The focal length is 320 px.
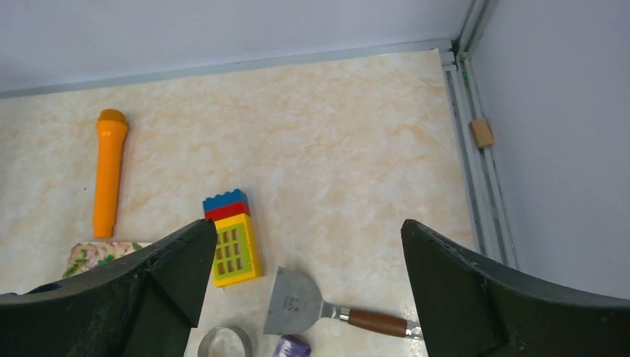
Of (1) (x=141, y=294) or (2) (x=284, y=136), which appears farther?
(2) (x=284, y=136)

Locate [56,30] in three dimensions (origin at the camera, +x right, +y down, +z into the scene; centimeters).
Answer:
(-44.9, -26.1, 55.1)

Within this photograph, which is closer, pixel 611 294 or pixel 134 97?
pixel 611 294

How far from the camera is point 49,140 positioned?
630 millimetres

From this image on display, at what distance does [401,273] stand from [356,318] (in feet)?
0.310

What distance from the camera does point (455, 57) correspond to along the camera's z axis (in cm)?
59.0

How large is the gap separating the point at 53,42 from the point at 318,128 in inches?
19.94

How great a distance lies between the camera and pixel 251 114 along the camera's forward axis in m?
0.584

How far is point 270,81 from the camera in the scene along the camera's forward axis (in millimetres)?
603

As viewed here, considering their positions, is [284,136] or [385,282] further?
[284,136]

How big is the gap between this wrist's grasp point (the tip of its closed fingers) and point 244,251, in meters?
0.346

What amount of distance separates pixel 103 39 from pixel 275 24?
0.313m

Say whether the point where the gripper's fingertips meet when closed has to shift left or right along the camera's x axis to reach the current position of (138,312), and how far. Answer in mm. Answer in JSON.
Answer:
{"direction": "left", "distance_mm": 42}

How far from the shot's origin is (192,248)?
0.388 feet

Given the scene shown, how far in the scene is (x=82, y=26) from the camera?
0.544m

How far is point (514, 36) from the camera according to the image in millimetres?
434

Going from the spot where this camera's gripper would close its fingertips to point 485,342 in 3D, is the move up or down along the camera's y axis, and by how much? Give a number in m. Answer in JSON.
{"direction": "down", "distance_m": 0.018}

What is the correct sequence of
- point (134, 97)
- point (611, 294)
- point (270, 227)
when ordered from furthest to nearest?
point (134, 97) > point (270, 227) > point (611, 294)

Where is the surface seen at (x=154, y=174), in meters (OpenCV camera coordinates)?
(-0.288, -0.011, 0.572)

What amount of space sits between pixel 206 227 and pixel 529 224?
0.456m

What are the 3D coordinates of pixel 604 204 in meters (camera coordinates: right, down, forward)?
(0.276, 0.023, 0.303)

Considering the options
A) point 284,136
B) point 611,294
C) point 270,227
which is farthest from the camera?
point 284,136

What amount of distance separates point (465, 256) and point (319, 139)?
463 millimetres

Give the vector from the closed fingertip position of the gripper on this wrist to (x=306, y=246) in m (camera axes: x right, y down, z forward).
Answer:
(-0.010, 0.080, 0.345)

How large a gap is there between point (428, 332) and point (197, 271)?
88 millimetres

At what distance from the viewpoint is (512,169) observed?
0.469m

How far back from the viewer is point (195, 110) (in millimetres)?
604
